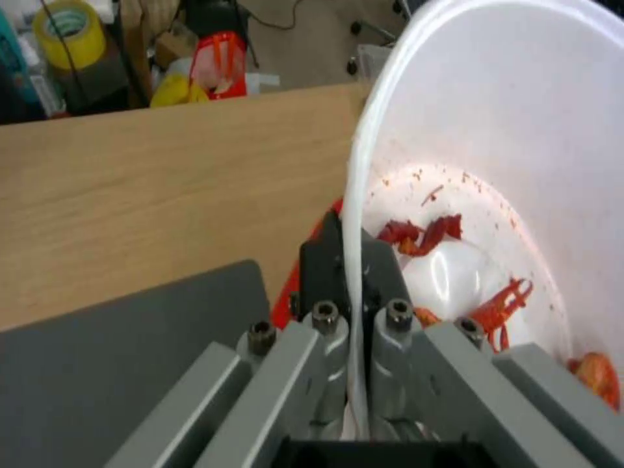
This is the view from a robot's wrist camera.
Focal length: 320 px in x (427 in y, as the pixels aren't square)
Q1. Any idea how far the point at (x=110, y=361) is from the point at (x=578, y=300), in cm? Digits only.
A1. 45.3

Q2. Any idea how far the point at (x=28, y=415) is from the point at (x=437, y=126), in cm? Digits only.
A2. 45.0

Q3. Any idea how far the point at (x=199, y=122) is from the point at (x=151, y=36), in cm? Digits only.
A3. 114.9

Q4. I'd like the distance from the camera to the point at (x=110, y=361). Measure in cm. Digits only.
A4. 36.7

